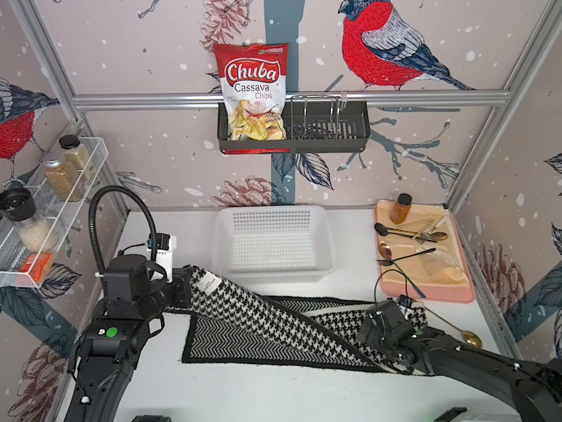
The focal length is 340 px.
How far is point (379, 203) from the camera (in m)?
1.222
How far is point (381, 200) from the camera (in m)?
1.224
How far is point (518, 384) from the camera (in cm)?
46.1
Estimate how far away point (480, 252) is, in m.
1.118
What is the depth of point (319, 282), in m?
1.047
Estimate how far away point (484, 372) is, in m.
0.513
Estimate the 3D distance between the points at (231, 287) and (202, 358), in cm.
23.1
